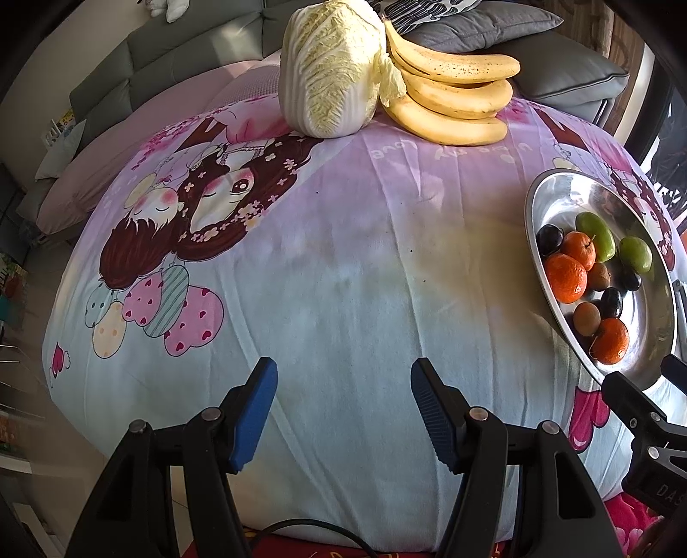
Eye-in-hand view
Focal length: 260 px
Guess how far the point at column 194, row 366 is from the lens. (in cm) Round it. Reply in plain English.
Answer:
Approximately 18 centimeters.
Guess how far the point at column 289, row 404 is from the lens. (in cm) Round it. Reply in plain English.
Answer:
Approximately 16 centimeters.
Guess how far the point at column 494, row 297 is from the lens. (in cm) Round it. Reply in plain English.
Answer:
Approximately 17 centimeters.
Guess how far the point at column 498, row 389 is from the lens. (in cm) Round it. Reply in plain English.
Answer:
Approximately 14 centimeters.
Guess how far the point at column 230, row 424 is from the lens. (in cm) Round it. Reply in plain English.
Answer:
Approximately 7 centimeters.
